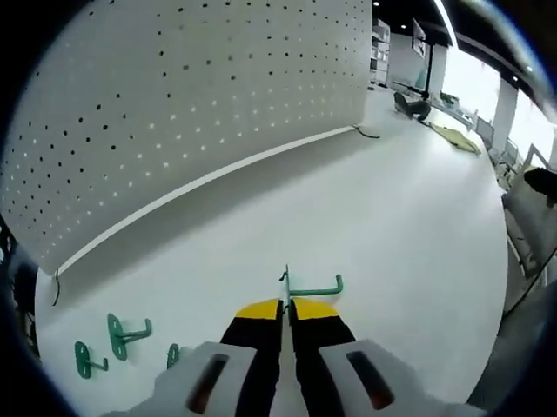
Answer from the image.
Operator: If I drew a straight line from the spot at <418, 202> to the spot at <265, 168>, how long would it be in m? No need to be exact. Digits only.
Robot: 0.22
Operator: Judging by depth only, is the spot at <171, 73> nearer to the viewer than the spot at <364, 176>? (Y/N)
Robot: Y.
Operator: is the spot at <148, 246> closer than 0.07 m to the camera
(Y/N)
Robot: N.
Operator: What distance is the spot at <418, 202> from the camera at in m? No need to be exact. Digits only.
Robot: 0.20
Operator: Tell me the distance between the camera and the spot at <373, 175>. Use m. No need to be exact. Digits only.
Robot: 0.24
